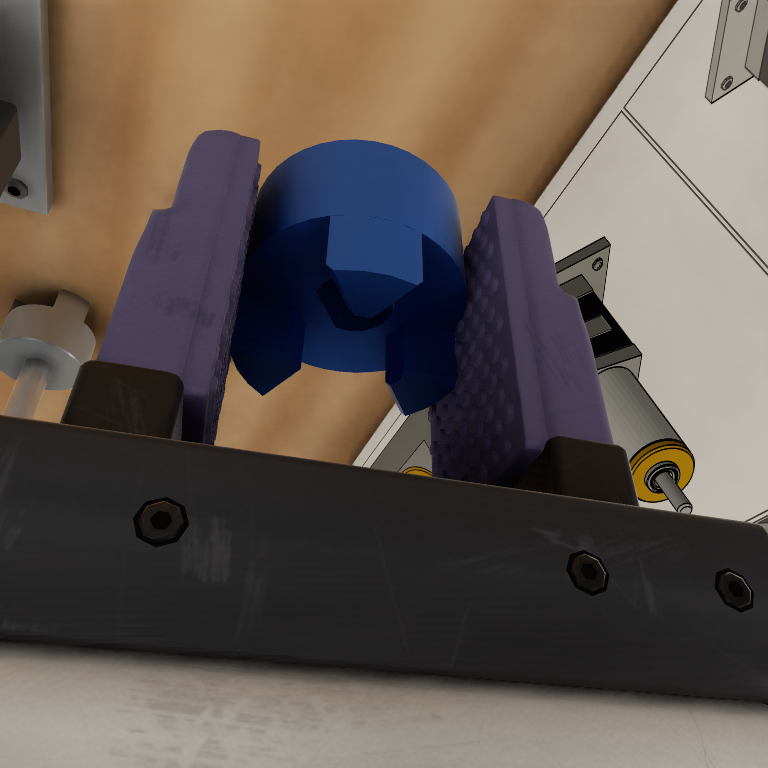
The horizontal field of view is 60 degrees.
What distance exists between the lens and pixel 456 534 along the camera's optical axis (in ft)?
0.225

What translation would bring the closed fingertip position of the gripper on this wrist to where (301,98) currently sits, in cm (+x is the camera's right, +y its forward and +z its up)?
(-2.4, 10.7, 7.4)

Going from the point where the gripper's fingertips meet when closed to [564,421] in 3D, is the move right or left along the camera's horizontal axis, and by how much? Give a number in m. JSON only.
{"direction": "right", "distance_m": 0.030}

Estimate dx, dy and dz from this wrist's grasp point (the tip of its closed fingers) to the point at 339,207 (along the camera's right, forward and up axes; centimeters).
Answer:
(-0.2, -2.5, 0.1)

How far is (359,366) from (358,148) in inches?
1.64

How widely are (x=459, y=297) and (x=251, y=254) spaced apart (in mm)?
36

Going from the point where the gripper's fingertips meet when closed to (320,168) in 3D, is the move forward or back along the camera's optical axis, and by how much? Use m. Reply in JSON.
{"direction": "back", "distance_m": 0.018}

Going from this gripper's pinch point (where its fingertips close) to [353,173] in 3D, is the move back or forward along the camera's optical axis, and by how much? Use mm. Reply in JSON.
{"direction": "back", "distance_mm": 20}

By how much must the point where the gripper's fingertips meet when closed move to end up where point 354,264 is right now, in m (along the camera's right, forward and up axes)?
(0.001, -0.032, -0.009)

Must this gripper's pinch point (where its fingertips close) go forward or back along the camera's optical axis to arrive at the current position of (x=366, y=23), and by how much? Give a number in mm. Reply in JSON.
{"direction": "forward", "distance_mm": 86}

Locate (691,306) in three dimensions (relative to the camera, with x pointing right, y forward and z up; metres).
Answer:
(0.101, 0.220, 0.025)

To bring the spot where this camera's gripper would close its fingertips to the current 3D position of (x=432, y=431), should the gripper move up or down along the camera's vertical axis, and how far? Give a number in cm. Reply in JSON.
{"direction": "down", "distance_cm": 3.6}

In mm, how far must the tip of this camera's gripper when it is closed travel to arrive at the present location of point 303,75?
129

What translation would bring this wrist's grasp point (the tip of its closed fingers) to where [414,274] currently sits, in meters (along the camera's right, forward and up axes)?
(0.010, -0.030, -0.010)

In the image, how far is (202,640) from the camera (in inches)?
2.22

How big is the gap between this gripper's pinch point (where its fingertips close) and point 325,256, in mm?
20

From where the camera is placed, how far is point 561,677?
0.208 feet

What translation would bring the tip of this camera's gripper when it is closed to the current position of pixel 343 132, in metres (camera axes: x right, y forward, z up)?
(-0.010, 0.117, 0.066)

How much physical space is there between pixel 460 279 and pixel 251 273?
0.035 metres

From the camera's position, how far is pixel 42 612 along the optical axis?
55mm
